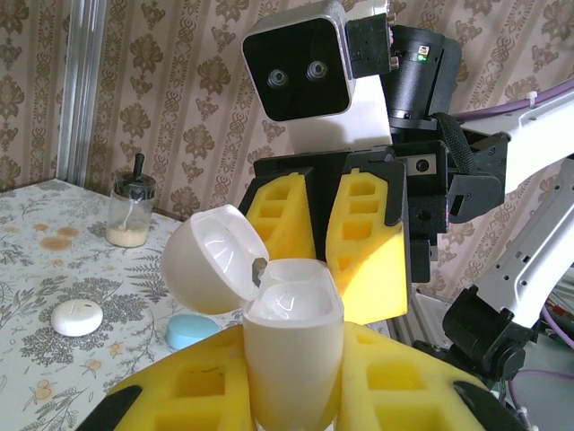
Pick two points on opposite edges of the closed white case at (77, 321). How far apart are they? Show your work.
Actual size: about 4.2 cm
Edge pixels: (77, 299), (77, 336)
Apparent size = 336 - 299 = 37 px
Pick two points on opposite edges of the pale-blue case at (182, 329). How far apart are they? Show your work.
Actual size: about 5.2 cm
Edge pixels: (165, 337), (208, 318)
Apparent size = sqrt((208 - 165)^2 + (337 - 318)^2) = 47 px
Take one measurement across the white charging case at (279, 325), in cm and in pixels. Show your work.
Actual size: about 4.9 cm
Edge pixels: (203, 212), (335, 408)
Apparent size = sqrt((335 - 203)^2 + (408 - 212)^2) = 236 px
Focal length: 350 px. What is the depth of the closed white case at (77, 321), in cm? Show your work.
Distance from the camera = focal length * actual size / apparent size = 350 * 4.2 / 37 = 39.7 cm
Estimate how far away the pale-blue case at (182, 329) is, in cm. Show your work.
Distance from the camera = focal length * actual size / apparent size = 350 * 5.2 / 47 = 38.7 cm
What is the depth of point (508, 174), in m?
0.278
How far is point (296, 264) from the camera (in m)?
0.088
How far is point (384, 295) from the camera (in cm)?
11.3
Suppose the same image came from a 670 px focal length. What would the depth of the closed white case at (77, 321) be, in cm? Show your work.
Distance from the camera = focal length * actual size / apparent size = 670 * 4.2 / 37 = 76.1 cm
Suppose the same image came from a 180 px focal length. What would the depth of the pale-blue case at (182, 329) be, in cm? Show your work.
Distance from the camera = focal length * actual size / apparent size = 180 * 5.2 / 47 = 19.9 cm
